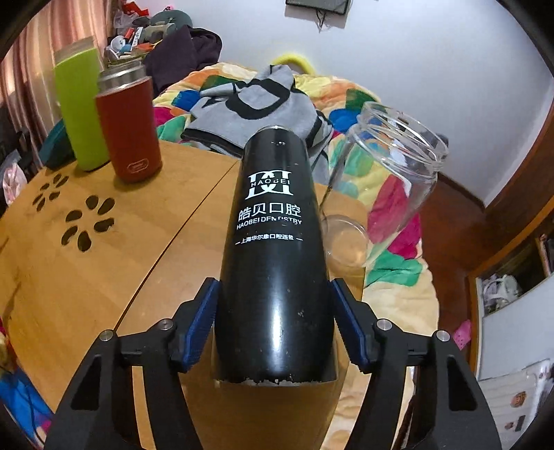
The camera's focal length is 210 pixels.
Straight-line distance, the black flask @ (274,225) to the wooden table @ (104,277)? Roughly 0.142 m
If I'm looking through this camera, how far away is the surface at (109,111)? Roughly 0.127 m
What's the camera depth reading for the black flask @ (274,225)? Roughly 0.107 m
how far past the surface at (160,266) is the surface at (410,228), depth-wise Roughly 0.192 m
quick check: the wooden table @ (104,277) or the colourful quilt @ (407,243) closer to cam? The wooden table
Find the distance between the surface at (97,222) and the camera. Roughly 0.158 m
